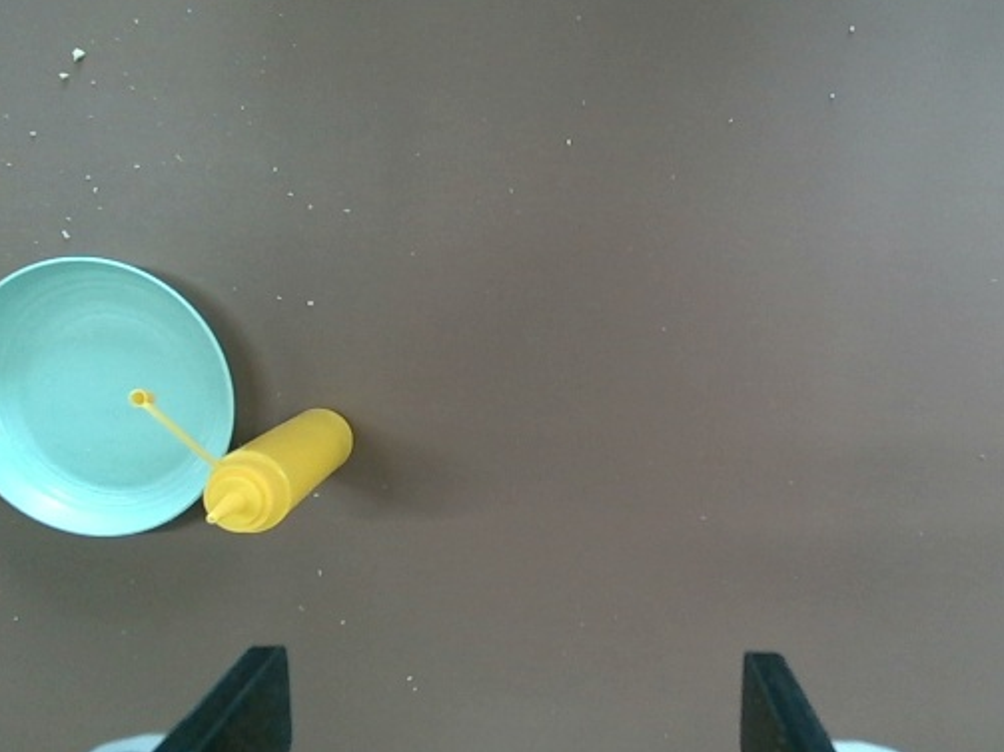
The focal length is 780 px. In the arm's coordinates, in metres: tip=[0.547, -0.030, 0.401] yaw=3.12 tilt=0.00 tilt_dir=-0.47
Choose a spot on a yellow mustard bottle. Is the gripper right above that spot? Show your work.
Yellow mustard bottle: pixel (260, 479)
Spot straight below the gripper: (556, 407)
Gap right in the picture ≈ -0.159 m
Gap up in the picture ≈ -0.017 m
Picture right, in the arm's axes = (cos(yaw), sin(yaw)) = (cos(3.12), sin(3.12)) = (-1.000, 0.022)
Picture up, in the arm's axes = (-sin(yaw), cos(yaw)) = (-0.022, -1.000)
Move = gap right × picture right + gap up × picture up = -0.159 × (-1.000, 0.022) + (-0.017) × (-0.022, -1.000) = (0.159, 0.014) m
Target = tip + move = (0.547, -0.030) + (0.159, 0.014) = (0.706, -0.016) m
Distance to move = √(0.159² + 0.014²) = 0.160 m
Lined up (within 0.02 m)? 0.160 ≥ 0.02, so no
